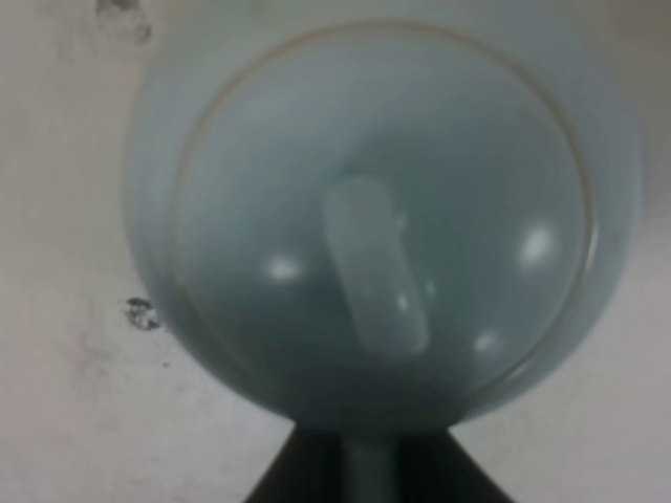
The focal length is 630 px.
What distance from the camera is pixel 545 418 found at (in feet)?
0.519

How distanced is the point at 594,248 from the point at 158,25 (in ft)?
0.355

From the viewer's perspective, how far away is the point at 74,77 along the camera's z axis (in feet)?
0.470

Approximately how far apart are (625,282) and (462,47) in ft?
0.213

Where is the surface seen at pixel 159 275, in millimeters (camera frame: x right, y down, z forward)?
(-42, 5, 153)

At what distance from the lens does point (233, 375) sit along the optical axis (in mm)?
157

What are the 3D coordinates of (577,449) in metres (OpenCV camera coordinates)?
(0.061, 0.048, 0.160)

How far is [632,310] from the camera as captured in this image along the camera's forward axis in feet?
0.483

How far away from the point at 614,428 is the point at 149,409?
0.118 metres

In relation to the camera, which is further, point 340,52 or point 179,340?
point 179,340

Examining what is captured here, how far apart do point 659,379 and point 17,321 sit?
15.9cm

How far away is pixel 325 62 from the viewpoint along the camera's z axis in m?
0.133

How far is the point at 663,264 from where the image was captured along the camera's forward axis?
143 mm

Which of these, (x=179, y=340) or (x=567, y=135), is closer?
(x=567, y=135)

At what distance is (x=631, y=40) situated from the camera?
5.10 inches

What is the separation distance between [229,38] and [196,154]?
26 millimetres

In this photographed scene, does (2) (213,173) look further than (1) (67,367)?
No

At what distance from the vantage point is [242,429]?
167 mm

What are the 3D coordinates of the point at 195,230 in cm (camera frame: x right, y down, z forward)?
(-3.2, -0.6, 14.5)

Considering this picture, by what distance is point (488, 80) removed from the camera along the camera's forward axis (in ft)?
0.432

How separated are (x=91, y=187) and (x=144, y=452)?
0.239 ft
